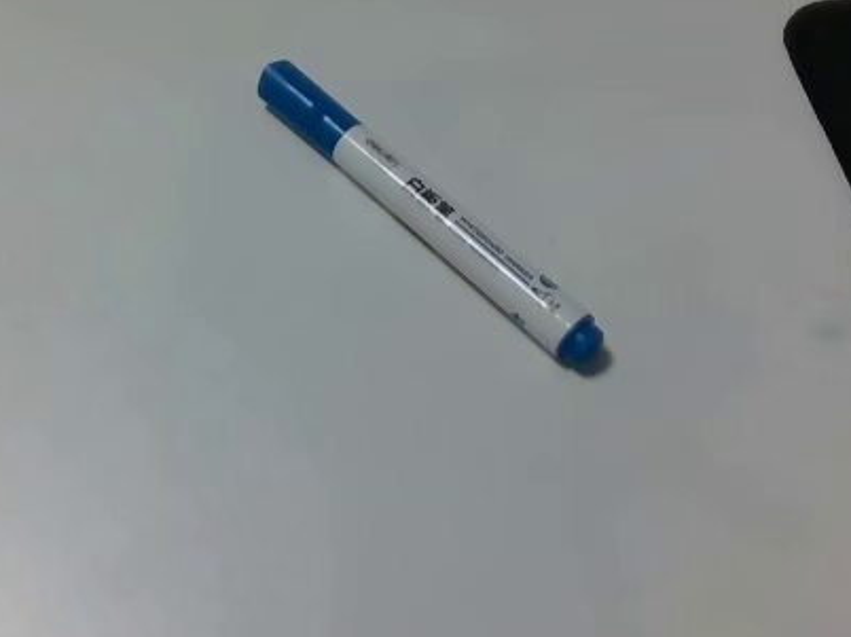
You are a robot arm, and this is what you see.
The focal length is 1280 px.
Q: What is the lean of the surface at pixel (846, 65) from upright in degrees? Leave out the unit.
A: 89
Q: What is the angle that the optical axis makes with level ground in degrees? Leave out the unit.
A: 61
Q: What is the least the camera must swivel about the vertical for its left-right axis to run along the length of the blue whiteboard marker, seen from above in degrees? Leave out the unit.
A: 45
